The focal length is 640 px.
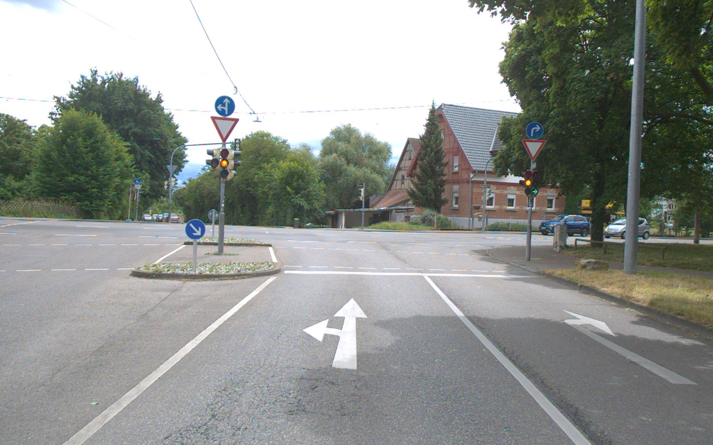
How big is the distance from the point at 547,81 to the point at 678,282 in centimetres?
1305

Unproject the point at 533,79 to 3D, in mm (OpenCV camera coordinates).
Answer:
(6990, -5376, 25115)

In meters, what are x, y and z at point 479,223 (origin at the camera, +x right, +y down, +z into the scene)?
(10.17, 0.07, 53.10)

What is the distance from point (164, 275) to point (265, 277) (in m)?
2.03

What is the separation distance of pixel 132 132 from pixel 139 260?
165 feet

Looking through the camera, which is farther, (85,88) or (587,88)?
(85,88)

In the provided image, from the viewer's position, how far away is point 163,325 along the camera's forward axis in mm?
8193

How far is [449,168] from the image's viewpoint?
185ft

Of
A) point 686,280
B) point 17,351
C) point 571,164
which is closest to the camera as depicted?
point 17,351

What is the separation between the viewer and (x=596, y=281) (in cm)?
1441

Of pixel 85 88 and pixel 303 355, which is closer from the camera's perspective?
pixel 303 355

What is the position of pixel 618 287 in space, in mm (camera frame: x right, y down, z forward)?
(5463, 1293, 13322)

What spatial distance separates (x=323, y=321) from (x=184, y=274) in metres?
5.23

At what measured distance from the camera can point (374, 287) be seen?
1295cm

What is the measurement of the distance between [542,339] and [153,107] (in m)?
63.8

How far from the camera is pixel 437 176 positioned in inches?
2119

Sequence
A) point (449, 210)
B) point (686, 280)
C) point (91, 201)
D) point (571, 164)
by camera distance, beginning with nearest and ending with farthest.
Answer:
point (686, 280), point (571, 164), point (91, 201), point (449, 210)

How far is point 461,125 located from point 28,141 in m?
35.1

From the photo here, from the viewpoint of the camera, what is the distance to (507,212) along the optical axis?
54.4 metres

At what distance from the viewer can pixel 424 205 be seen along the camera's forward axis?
5449 cm

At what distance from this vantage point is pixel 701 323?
9264mm

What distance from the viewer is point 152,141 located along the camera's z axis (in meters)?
66.0
